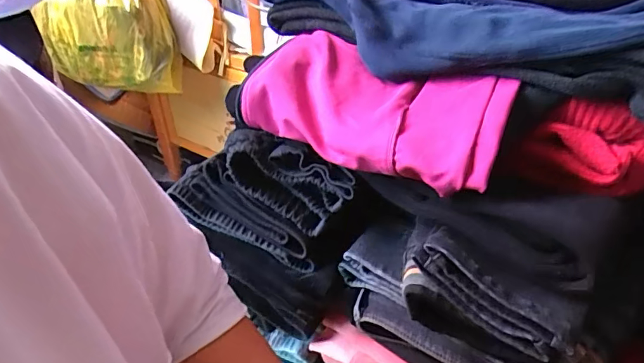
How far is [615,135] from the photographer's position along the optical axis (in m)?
0.422

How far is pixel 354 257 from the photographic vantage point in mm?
467

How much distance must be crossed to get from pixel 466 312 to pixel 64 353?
297mm

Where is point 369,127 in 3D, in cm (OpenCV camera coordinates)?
(4.3, -4.8, 42.0)

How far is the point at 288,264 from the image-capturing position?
50.2cm

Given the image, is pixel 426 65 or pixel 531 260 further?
pixel 426 65

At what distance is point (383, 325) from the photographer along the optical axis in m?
0.448

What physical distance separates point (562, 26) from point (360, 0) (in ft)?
0.626

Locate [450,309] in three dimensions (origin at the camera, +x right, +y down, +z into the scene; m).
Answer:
(0.106, 0.106, 0.391)

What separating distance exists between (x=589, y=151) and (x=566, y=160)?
2.2 centimetres

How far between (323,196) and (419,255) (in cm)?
12.8

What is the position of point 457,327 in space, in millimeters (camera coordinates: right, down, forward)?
(115, 123, 397)

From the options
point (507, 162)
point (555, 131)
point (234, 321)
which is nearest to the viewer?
point (234, 321)

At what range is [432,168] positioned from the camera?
1.251 feet

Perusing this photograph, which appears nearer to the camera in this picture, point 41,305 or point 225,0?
point 41,305

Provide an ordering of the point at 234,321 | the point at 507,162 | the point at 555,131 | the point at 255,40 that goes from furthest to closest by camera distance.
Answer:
the point at 255,40
the point at 507,162
the point at 555,131
the point at 234,321

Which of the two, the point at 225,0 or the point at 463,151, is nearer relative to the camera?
the point at 463,151

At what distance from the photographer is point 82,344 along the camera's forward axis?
199mm

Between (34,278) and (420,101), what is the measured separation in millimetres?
347

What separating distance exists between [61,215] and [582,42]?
39.6 centimetres

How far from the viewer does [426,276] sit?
39.4 centimetres

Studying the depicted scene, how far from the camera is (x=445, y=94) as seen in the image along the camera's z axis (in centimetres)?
44.0

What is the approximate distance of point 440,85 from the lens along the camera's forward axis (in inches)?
17.77
